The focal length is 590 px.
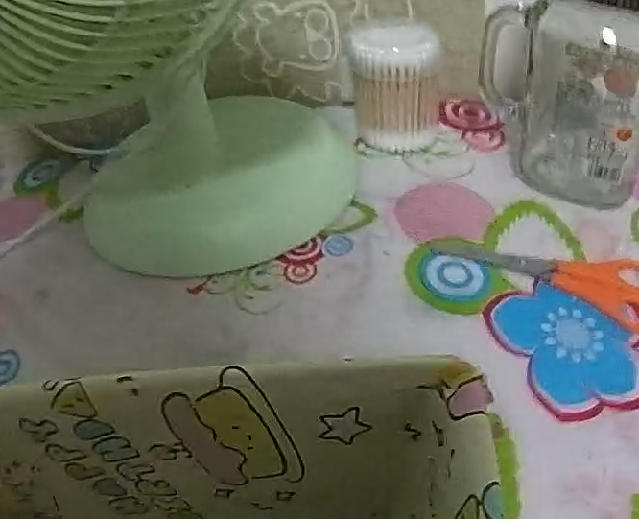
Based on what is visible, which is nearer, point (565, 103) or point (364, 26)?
point (565, 103)

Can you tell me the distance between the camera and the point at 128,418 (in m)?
0.149

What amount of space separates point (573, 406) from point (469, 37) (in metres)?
0.290

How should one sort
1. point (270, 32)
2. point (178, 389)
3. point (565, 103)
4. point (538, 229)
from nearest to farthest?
point (178, 389) < point (565, 103) < point (538, 229) < point (270, 32)

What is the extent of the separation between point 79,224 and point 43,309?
0.074 meters

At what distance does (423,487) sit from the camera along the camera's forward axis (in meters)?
0.154

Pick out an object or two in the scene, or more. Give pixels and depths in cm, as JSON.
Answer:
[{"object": "green desk fan", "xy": [208, 200], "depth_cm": 33.0}, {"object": "floral tablecloth", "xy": [582, 343], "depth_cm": 26.1}, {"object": "cotton-swab tub", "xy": [392, 86], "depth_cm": 35.3}, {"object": "pale cartoon-print fabric box", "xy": [151, 440], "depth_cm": 15.4}]

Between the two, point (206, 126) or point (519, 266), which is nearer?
point (519, 266)

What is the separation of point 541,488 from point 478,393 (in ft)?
0.349

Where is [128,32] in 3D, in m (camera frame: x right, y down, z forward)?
(-0.064, -0.086, 0.196)

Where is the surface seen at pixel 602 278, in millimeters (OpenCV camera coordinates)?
(150, 2, 290)

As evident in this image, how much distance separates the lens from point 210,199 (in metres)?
0.331

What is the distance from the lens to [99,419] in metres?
0.148

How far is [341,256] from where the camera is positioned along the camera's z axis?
314 millimetres

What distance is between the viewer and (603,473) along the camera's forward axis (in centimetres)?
21.2

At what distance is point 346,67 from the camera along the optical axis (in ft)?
1.412

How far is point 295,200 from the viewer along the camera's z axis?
1.090 feet

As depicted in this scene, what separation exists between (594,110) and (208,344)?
238 mm
